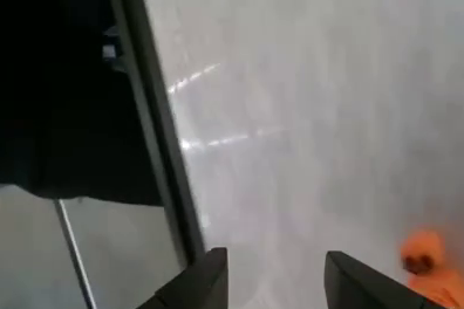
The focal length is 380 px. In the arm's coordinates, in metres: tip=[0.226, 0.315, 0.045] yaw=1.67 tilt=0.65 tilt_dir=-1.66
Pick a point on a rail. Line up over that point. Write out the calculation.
Rail: at (162, 164)
Going straight down, the gripper lands at: (319, 239)
Gap right in the image ~ -0.070 m
Gap up in the image ~ 0.020 m
Image right, in the arm's axes = (cos(yaw), sin(yaw)) = (cos(1.67), sin(1.67)) = (-0.099, 0.995)
Image up, in the arm's axes = (-sin(yaw), cos(yaw)) = (-0.995, -0.099)
Move = gap right * image right + gap up * image up = -0.070 * (-0.099, 0.995) + 0.020 * (-0.995, -0.099) = (-0.013, -0.072) m
Goal = tip + move = (0.226, 0.315) + (-0.013, -0.072) = (0.213, 0.243) m
Distance to move = sqrt((-0.013)**2 + (-0.072)**2) = 0.073 m
Already lined up (within 0.02 m)? 0.073 >= 0.02, so no
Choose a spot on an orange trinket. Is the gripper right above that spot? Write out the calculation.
Orange trinket: at (430, 273)
Going straight down, the gripper lands at: (319, 239)
Gap right in the image ~ 0.036 m
Gap up in the image ~ -0.003 m
Image right, in the arm's axes = (cos(yaw), sin(yaw)) = (cos(1.67), sin(1.67)) = (-0.099, 0.995)
Image up, in the arm's axes = (-sin(yaw), cos(yaw)) = (-0.995, -0.099)
Move = gap right * image right + gap up * image up = 0.036 * (-0.099, 0.995) + (-0.003) * (-0.995, -0.099) = (-0.001, 0.036) m
Goal = tip + move = (0.226, 0.315) + (-0.001, 0.036) = (0.225, 0.351) m
Distance to move = sqrt((-0.001)**2 + 0.036**2) = 0.036 m
Lined up (within 0.02 m)? 0.036 >= 0.02, so no
